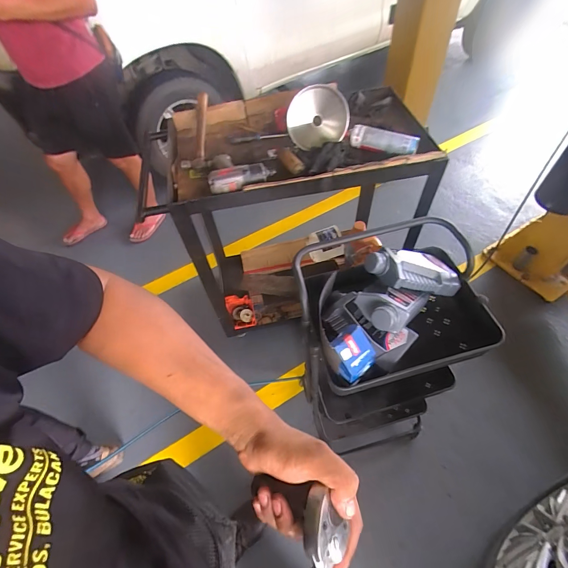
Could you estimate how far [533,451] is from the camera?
43.98 inches

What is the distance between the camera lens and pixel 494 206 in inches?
70.74

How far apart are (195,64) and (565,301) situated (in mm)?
2518

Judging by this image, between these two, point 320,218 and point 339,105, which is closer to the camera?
point 339,105

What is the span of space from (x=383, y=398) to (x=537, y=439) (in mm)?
646

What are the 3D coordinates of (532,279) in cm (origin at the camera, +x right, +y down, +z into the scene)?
(117.5, -2.2, 151.3)

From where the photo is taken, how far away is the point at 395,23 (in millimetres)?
1559

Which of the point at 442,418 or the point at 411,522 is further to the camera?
the point at 442,418

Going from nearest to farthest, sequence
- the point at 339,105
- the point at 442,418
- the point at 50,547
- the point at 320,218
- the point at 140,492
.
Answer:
the point at 50,547 < the point at 140,492 < the point at 339,105 < the point at 442,418 < the point at 320,218

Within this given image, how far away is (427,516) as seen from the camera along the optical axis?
3.570ft

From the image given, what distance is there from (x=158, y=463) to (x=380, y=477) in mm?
981

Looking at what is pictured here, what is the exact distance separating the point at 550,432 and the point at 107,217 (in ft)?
8.046

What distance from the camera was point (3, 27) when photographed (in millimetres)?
1197

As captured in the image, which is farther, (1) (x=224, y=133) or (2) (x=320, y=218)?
(2) (x=320, y=218)

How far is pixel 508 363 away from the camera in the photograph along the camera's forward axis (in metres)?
1.271

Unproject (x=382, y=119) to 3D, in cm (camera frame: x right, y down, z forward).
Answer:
(33.6, -55.8, 109.9)

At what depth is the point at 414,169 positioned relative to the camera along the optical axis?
90.1 cm

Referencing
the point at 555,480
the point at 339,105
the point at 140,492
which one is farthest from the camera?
the point at 555,480

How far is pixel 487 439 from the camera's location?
1190 millimetres

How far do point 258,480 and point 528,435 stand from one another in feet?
4.167

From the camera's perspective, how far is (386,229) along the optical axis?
29.97 inches

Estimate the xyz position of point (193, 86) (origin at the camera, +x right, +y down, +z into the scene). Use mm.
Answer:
(-459, -1003, 1656)

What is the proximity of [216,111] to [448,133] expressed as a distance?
1.740 m
